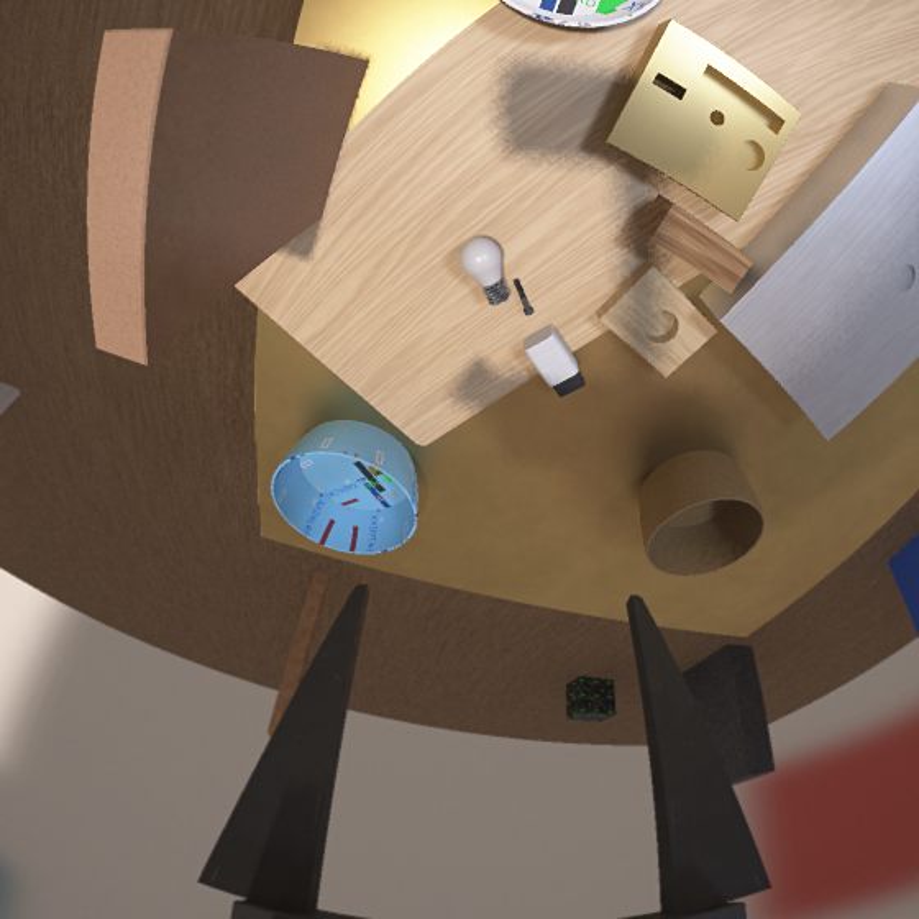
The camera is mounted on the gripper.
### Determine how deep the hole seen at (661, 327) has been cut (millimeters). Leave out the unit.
10

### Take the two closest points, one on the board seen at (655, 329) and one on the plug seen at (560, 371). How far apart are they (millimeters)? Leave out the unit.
28

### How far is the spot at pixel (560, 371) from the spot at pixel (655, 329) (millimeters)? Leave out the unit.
71

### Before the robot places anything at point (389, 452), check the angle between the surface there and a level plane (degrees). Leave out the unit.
78

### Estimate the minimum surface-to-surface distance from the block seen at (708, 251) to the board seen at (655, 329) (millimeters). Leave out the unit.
14

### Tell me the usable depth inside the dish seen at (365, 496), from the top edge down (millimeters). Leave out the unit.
44

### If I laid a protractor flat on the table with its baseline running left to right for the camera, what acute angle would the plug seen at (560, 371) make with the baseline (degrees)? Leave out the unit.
53

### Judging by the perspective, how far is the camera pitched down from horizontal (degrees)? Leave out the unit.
47

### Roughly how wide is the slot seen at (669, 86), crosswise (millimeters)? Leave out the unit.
8

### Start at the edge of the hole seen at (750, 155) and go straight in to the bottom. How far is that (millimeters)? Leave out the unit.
6

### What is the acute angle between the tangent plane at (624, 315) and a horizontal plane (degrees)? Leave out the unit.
0

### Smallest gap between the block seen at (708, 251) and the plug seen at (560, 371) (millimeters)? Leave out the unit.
85

